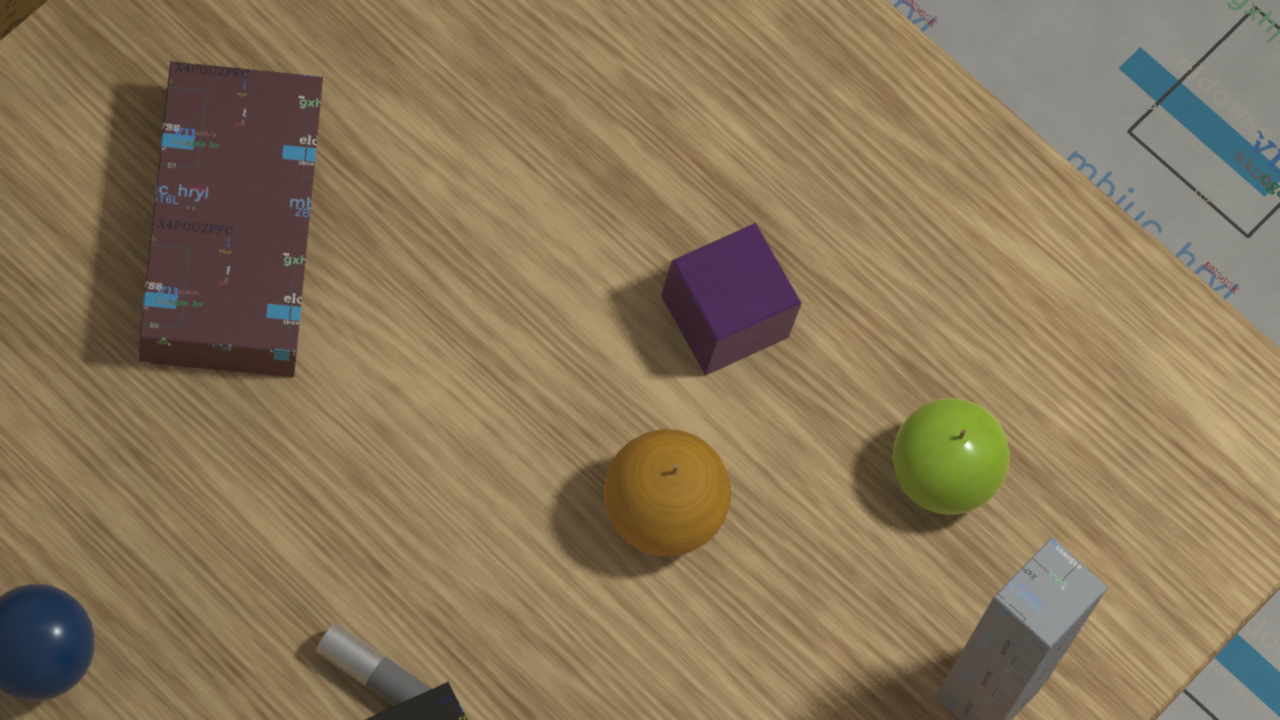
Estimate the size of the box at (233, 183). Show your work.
Actual size ≈ 18.5 cm
Edge pixels: (215, 369), (245, 69)
Size in the image = √((245 − 215)² + (369 − 69)²) = 301 px
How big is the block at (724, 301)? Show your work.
Actual size ≈ 7.5 cm
Edge pixels: (677, 325), (783, 272)
Size in the image = √((783 − 677)² + (325 − 272)²) = 119 px
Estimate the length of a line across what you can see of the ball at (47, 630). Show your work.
Actual size ≈ 6.4 cm
Edge pixels: (47, 585), (47, 699)
Size in the image = 699 − 585 = 114 px
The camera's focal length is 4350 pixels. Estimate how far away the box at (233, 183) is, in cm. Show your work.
Depth = focal length × actual size / size in the image = 4350 × 18.5 / 301 = 267.4 cm
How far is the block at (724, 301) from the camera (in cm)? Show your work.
Depth = focal length × actual size / size in the image = 4350 × 7.5 / 119 = 274.2 cm
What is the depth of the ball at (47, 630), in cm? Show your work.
Depth = focal length × actual size / size in the image = 4350 × 6.4 / 114 = 244.2 cm
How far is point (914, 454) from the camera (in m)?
2.558
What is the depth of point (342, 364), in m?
2.596
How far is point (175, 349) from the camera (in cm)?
255.9
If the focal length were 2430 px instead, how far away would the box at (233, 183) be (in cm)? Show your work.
Depth = focal length × actual size / size in the image = 2430 × 18.5 / 301 = 149.4 cm
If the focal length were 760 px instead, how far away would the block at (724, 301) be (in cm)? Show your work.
Depth = focal length × actual size / size in the image = 760 × 7.5 / 119 = 47.9 cm
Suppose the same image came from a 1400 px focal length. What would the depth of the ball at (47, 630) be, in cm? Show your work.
Depth = focal length × actual size / size in the image = 1400 × 6.4 / 114 = 78.6 cm
